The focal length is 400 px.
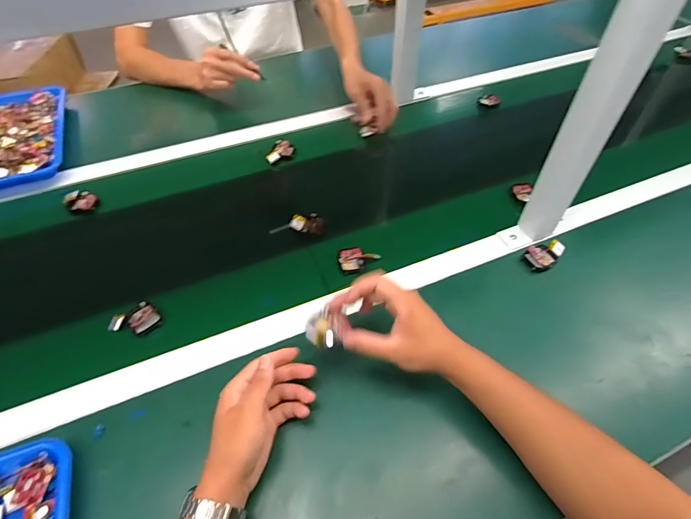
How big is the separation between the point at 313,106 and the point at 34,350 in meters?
0.806

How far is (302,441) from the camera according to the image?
1.435 feet

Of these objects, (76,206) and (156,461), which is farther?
(76,206)

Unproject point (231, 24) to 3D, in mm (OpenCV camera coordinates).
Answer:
(-265, -549, 940)

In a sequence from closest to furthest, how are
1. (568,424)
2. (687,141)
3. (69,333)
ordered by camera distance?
1. (568,424)
2. (69,333)
3. (687,141)

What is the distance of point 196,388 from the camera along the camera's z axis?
18.44 inches

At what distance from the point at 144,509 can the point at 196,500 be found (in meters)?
0.081

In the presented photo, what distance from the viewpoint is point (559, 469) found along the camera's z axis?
364mm

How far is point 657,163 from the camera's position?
1.148 meters

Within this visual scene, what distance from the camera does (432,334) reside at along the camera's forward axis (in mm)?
401

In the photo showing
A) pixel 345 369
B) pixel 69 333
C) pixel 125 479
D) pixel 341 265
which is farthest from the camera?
pixel 69 333

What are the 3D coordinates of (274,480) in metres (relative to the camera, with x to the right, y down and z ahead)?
(-0.072, 0.227, 0.412)

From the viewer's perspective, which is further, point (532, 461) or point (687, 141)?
point (687, 141)

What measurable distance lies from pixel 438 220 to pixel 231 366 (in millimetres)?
485

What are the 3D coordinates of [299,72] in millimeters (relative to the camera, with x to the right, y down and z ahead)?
(-117, -478, 1028)

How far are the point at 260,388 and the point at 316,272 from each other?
218 mm

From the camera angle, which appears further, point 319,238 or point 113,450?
point 319,238

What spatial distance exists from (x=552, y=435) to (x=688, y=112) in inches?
46.32

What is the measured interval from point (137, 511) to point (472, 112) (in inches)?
33.88

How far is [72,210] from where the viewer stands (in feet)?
2.133

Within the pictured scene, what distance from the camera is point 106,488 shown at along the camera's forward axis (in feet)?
1.318

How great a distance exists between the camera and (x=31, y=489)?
38.9 centimetres

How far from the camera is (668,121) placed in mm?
1125
